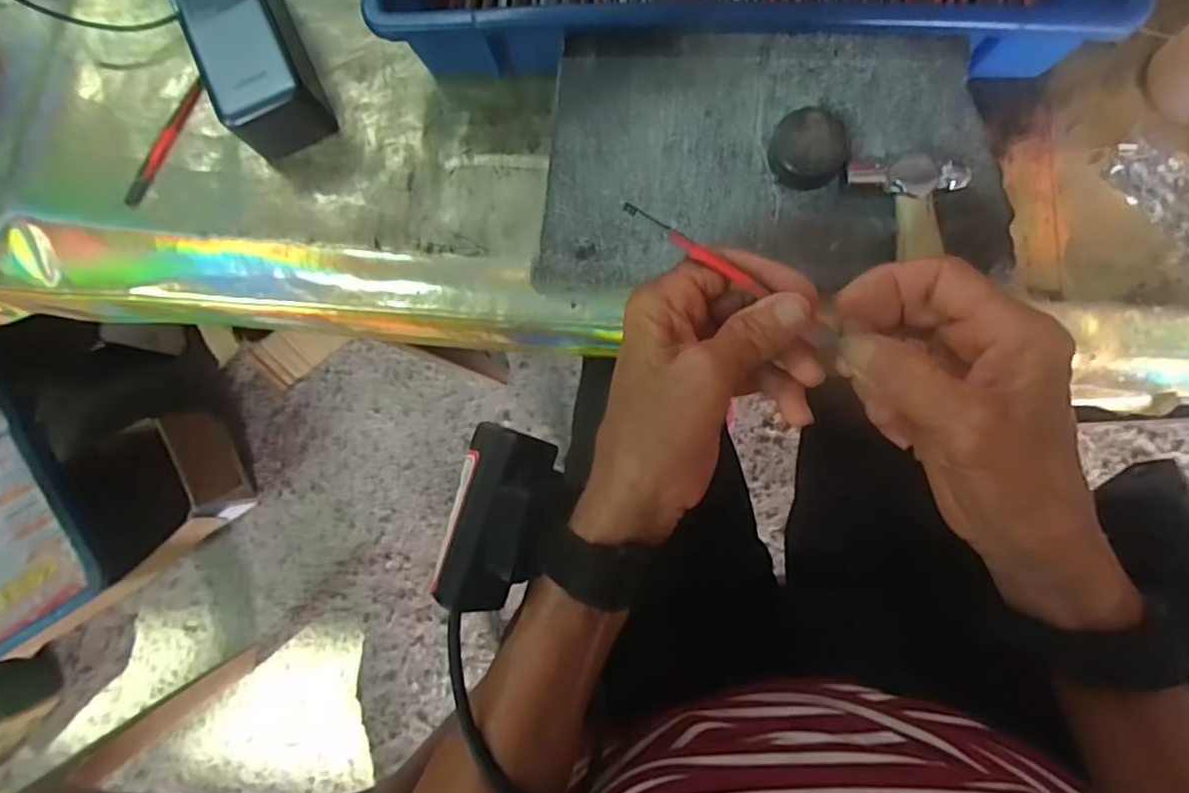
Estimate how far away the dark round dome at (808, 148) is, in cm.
32.8
